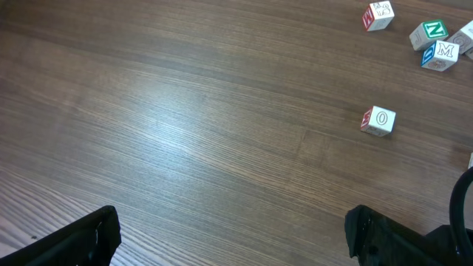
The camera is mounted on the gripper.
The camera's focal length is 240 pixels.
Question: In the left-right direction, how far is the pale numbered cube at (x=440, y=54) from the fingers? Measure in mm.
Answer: right by 294

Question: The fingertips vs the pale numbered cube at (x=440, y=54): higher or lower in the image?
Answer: lower

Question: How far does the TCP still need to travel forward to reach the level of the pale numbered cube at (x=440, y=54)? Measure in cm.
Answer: 28.7

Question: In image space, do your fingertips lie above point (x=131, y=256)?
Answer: yes

